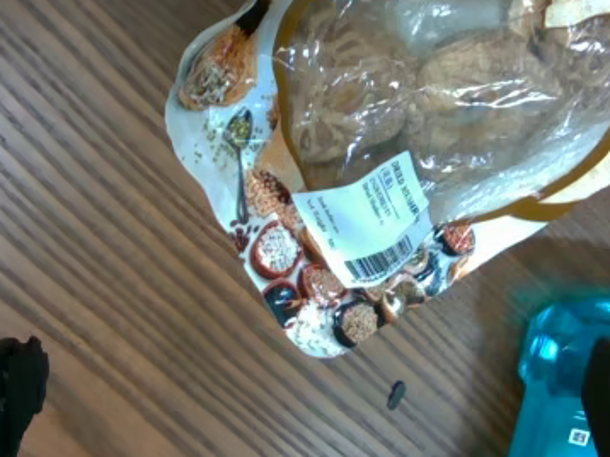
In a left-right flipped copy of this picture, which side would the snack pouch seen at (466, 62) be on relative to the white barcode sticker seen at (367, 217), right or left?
Left.

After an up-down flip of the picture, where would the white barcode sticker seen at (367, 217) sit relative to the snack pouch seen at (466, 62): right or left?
Left.

